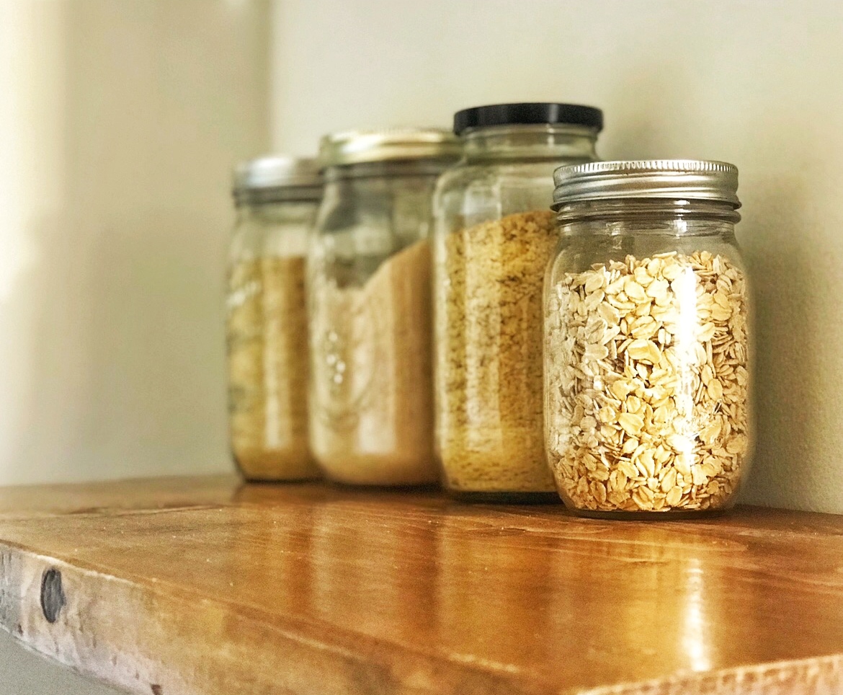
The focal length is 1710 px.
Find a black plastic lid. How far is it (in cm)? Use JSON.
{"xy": [528, 114], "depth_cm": 73.3}
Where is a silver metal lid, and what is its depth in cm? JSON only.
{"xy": [646, 182], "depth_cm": 66.4}
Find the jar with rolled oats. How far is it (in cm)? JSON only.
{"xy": [648, 339], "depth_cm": 65.5}
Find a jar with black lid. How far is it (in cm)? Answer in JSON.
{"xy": [497, 292], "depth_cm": 73.0}
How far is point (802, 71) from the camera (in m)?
0.699
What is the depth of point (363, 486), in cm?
81.4
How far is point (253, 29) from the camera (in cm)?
101.8
